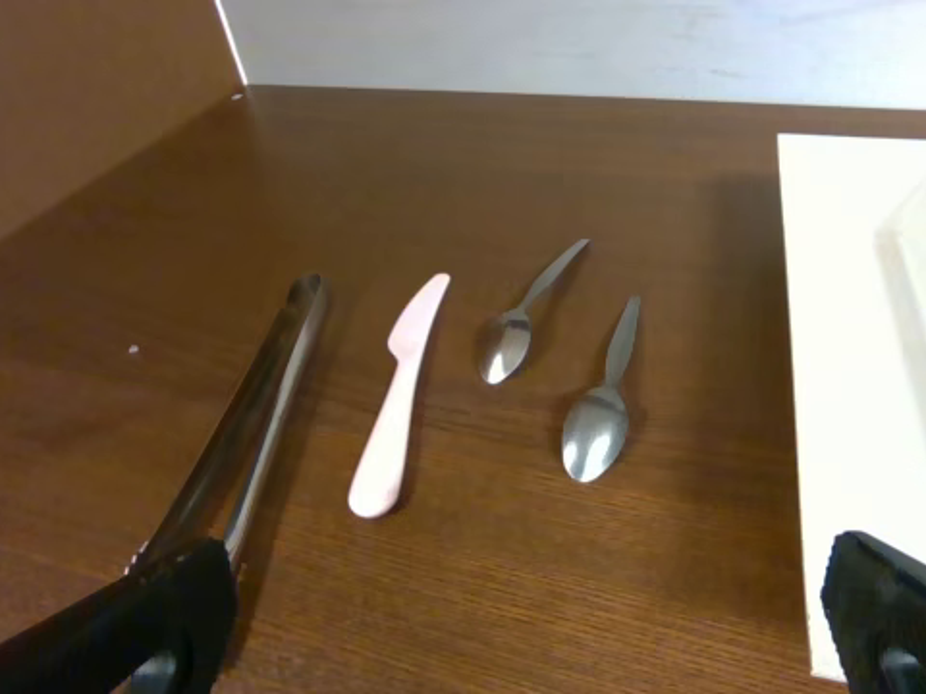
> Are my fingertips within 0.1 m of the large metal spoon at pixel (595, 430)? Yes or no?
no
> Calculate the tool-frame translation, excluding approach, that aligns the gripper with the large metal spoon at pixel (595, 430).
right 0.027 m, down 0.080 m
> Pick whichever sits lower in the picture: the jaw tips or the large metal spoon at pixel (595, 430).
the jaw tips
